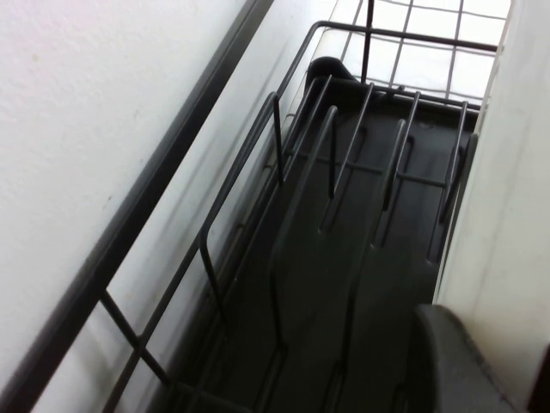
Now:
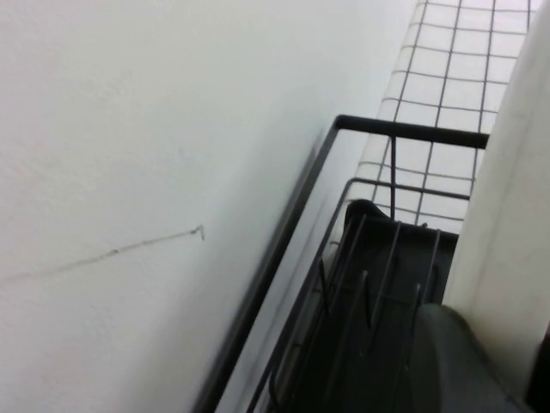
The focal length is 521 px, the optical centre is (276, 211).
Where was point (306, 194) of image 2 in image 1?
[260, 9]
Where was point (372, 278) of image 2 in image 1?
[336, 147]
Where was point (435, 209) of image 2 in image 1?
[411, 77]
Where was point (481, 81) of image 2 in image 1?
out of view
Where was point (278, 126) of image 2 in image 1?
out of view
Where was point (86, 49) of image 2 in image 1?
out of view
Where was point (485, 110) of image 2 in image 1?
out of view
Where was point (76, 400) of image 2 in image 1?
out of view
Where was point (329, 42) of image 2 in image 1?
out of view
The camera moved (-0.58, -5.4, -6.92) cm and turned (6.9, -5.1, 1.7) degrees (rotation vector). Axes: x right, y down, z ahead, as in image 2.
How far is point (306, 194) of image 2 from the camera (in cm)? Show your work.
Same point in image 1: (260, 9)
Lens distortion: small
With the camera's turn undone = (260, 9) rotated by (-6.9, 5.1, -1.7) degrees = (301, 78)
Disparity in y = 78 − 194 = -116 px
Pixels from centre = 78 − 211 = -133 px
Depth = (focal length × move down − pixels from centre × move ahead) / disparity = (521 × (-5.4) − (-133) × (-6.92)) / (-116) = (-2813.4 − 920.36) / (-116) = -3733.76 / (-116) = 32.2 cm
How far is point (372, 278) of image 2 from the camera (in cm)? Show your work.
Same point in image 1: (336, 147)
Lens distortion: small
With the camera's turn undone = (336, 147) rotated by (-6.9, 5.1, -1.7) degrees = (382, 207)
Disparity in y = 207 − 278 = -71 px
Pixels from centre = 207 − 211 = -4 px
Depth = (focal length × move down − pixels from centre × move ahead) / disparity = (521 × (-5.4) − (-4) × (-6.92)) / (-71) = (-2813.4 − 27.68) / (-71) = -2841.08 / (-71) = 40.0 cm
